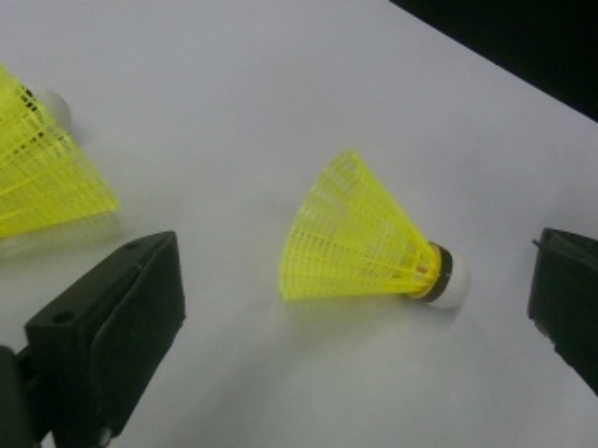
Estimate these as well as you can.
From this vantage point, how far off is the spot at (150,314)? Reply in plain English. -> The spot at (150,314) appears at a camera distance of 7.9 cm.
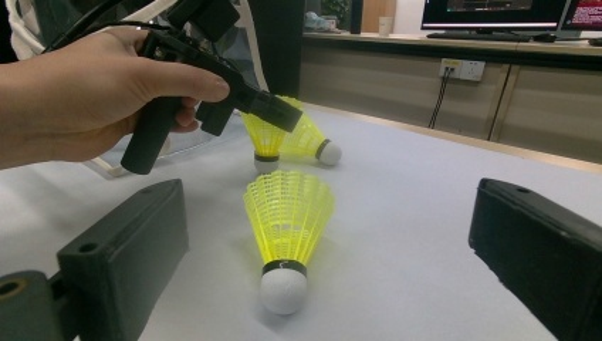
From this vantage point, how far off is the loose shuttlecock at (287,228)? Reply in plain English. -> The loose shuttlecock at (287,228) appears at a camera distance of 19.2 cm.
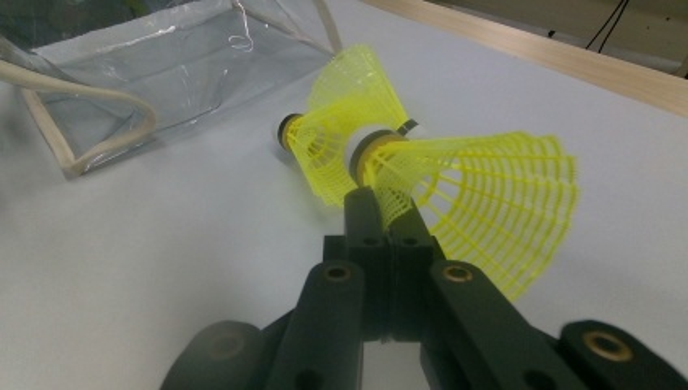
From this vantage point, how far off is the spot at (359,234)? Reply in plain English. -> The spot at (359,234) appears at a camera distance of 8.4 cm.
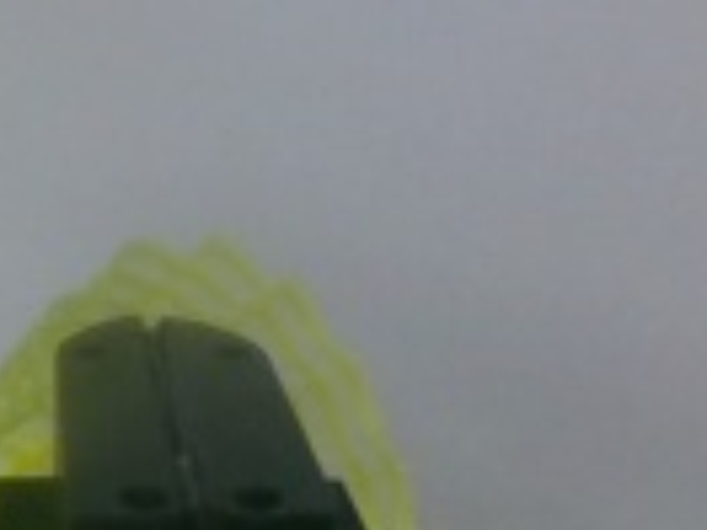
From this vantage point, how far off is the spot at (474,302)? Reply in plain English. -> The spot at (474,302) appears at a camera distance of 20.0 cm.
